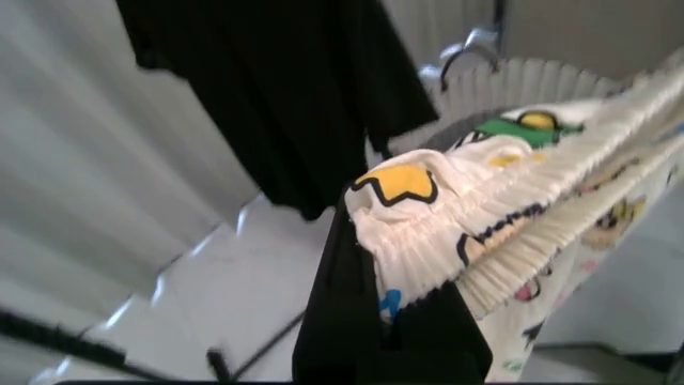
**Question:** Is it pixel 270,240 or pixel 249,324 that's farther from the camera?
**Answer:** Pixel 270,240 is more distant.

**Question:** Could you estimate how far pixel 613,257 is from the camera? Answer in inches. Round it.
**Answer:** I'd say 37 in.

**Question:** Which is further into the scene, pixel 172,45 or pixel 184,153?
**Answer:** I'd go with pixel 184,153.

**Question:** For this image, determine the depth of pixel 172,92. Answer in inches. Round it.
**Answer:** Around 43 in.

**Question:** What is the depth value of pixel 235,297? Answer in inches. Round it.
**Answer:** Pixel 235,297 sits about 48 in away.

